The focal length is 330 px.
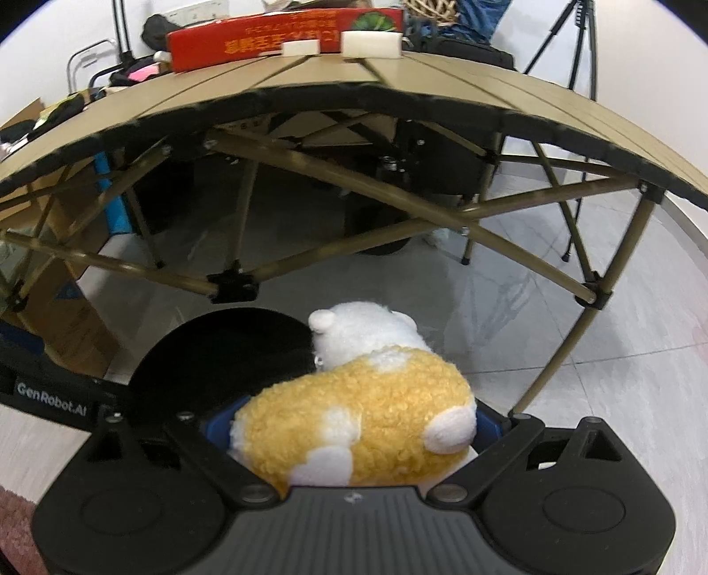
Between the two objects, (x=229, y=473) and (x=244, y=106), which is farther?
(x=244, y=106)

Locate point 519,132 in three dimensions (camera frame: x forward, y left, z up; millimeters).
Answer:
(109, -69, 78)

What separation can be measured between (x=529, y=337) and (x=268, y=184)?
3.185 feet

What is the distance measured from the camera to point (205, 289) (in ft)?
0.943

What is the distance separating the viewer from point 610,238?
3.156 ft

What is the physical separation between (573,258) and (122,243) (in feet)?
4.800

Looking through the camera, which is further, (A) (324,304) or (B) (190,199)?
(B) (190,199)

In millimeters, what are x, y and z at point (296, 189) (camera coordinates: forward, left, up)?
(1045, 200, 440)

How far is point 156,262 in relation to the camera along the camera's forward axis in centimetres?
77.0

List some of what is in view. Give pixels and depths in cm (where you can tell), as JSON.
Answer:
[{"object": "bin", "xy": [221, 349], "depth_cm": 35.2}, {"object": "red box", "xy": [283, 37]}]

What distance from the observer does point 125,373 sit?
22.53 inches

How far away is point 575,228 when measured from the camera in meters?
0.337

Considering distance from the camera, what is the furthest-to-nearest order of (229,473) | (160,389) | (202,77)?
(160,389), (202,77), (229,473)

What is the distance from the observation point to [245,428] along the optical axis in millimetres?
93

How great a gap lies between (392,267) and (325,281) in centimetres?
16.6

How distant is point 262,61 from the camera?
0.898 ft

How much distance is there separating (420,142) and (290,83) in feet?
1.969

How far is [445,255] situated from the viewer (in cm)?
82.5
